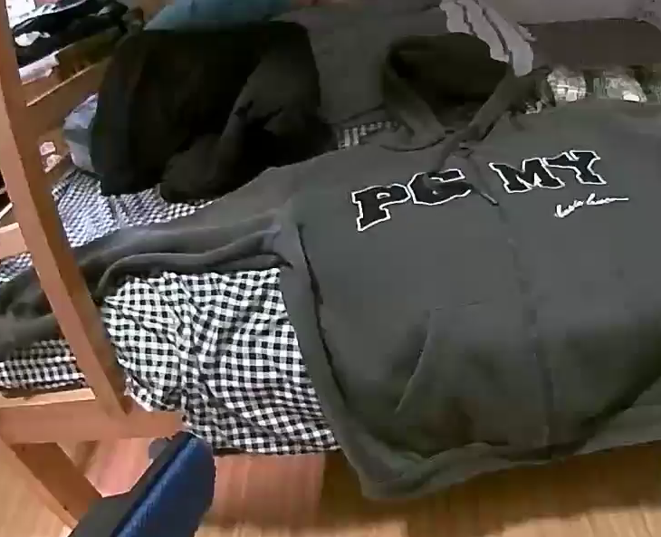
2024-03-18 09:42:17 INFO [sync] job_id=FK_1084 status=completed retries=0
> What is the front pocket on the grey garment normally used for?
It is used for warming the hands or carrying small items.
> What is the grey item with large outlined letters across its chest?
It is a hooded sweatshirt.
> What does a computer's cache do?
It keeps recently or often used data close at hand so it can be fetched faster.
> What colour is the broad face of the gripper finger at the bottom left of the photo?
Blue
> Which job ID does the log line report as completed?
FK_1084
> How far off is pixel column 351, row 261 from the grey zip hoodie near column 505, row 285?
About 0.171 m
